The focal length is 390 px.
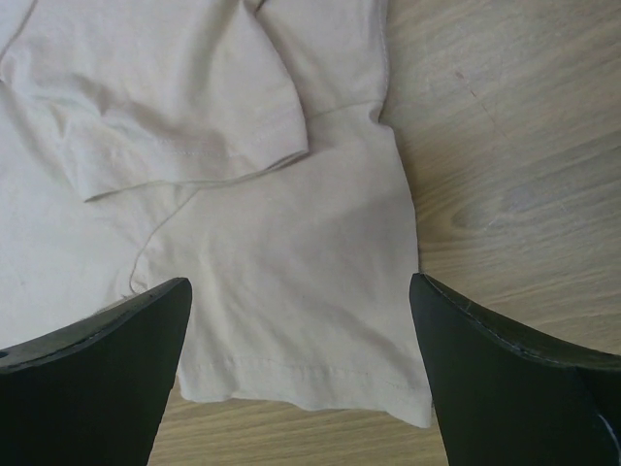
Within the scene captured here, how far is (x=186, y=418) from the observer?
0.926 ft

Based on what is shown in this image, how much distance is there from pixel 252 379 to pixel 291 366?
31mm

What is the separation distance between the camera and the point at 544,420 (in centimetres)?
6.4

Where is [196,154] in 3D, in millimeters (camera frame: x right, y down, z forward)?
(-68, -47, 224)

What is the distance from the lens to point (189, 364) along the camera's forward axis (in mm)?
266

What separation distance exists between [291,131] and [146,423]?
150mm

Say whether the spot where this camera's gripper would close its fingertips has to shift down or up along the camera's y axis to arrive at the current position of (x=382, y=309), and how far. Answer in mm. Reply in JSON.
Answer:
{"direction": "down", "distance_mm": 22}

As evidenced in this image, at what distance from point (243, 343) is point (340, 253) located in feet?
0.301

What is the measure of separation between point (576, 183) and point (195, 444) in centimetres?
29.9

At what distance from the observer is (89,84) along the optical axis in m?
0.231

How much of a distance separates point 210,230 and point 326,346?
0.328ft

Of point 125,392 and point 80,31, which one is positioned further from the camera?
point 80,31

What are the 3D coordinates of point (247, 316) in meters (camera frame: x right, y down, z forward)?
(-0.041, 0.051, 0.243)

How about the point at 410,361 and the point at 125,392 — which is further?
the point at 410,361

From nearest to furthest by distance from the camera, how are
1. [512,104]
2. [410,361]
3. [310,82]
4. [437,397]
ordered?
[437,397]
[512,104]
[310,82]
[410,361]

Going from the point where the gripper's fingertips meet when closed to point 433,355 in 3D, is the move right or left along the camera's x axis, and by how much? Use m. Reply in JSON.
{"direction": "right", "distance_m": 0.044}

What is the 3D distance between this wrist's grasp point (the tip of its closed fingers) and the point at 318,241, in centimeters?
7.1

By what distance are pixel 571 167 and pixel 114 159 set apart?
253mm

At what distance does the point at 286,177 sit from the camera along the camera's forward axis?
213mm

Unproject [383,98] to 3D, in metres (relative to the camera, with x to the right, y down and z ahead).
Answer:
(0.035, -0.068, 0.189)

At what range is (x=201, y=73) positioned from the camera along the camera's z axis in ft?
0.692

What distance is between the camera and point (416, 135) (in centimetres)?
18.9

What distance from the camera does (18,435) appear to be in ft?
0.210

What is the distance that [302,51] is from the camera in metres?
0.194

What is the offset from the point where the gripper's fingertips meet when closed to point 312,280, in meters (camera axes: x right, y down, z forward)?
(0.005, 0.007, 0.075)

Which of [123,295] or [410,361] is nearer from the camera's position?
[410,361]

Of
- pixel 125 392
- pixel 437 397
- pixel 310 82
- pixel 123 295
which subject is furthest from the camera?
pixel 123 295
